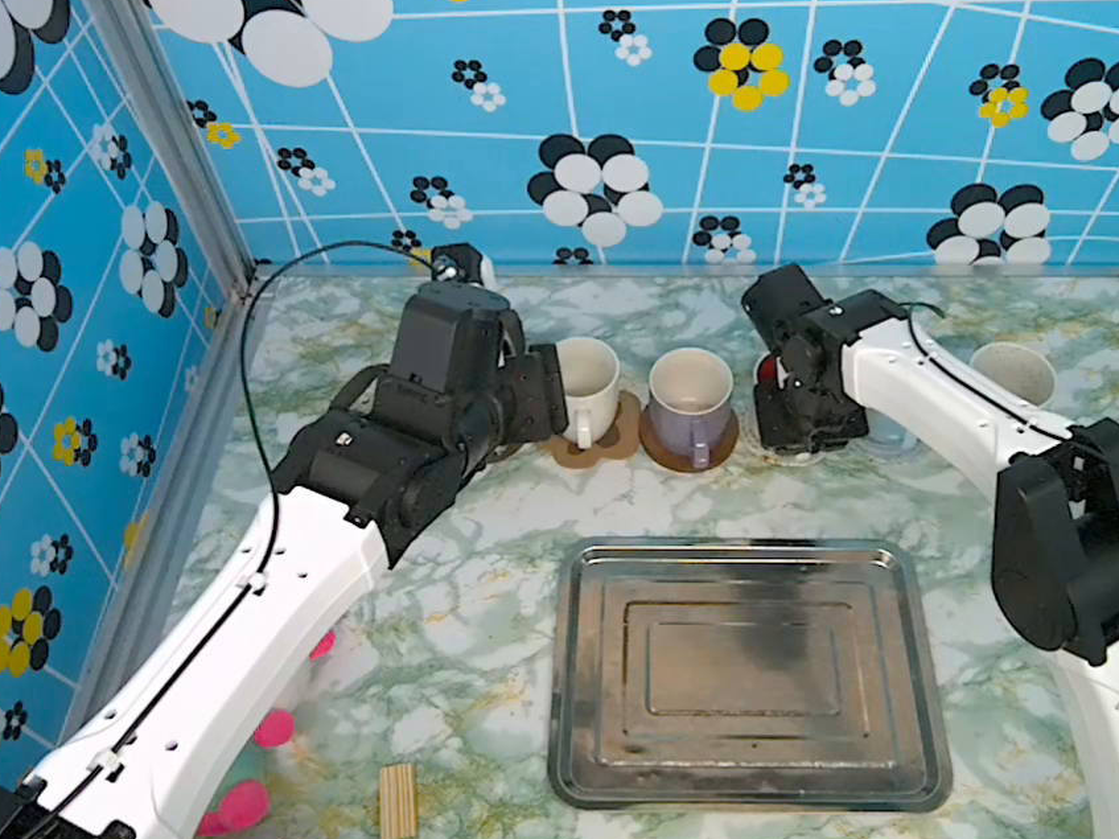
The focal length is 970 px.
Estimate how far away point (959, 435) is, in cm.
65.2
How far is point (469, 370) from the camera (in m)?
0.587
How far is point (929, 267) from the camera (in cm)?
127.4
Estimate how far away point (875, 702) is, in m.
0.883
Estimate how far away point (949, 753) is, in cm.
85.2
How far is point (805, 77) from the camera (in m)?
1.062
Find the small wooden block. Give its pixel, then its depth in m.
(397, 784), 0.826 m
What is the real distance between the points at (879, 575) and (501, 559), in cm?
37.6
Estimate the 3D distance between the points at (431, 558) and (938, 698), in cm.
50.3
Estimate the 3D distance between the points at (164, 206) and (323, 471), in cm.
72.5
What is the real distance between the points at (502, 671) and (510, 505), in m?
0.178
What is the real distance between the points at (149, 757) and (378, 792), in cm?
45.7
